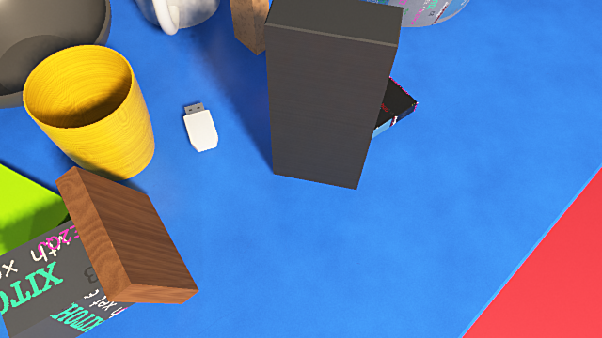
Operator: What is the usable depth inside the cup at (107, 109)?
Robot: 2.9 in
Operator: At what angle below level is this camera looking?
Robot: 61 degrees
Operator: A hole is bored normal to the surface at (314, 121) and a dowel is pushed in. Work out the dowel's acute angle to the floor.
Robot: 0 degrees
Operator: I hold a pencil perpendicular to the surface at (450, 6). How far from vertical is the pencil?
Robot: 74 degrees
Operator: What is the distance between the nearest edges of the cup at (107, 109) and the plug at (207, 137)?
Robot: 0.9 in
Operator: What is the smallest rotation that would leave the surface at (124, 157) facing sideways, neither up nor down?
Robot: 5 degrees
